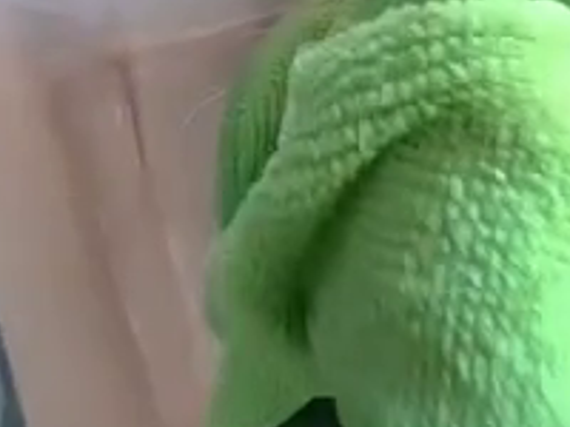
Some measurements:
Quick one: the spot at pixel 525,115 or the spot at pixel 106,52, which is farther out from the camera? -> The spot at pixel 106,52.
Say whether the spot at pixel 266,314 sits closer to the lens than the spot at pixel 209,132 does. Reply YES or NO. -> YES.
How far off is the spot at pixel 343,109 from the spot at pixel 525,115? Roughly is fine. Spell it out. -> Two centimetres.
Can you tell how far the spot at pixel 332,303 is from the camera? Roughly is fine. Spell it out. -> Ten centimetres.
Estimate the camera's range to the spot at pixel 343,109. Roughly is fine. Spell it out. -> Ten centimetres.
